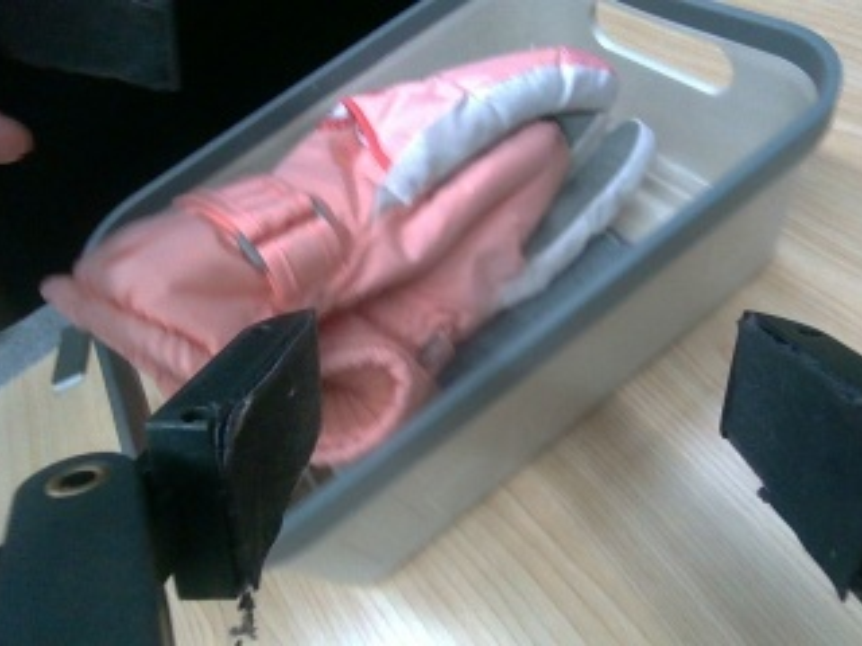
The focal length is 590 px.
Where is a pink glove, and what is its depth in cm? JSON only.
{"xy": [305, 235], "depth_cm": 15.9}
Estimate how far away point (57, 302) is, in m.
0.144
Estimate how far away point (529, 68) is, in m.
0.199
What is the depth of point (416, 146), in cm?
18.1
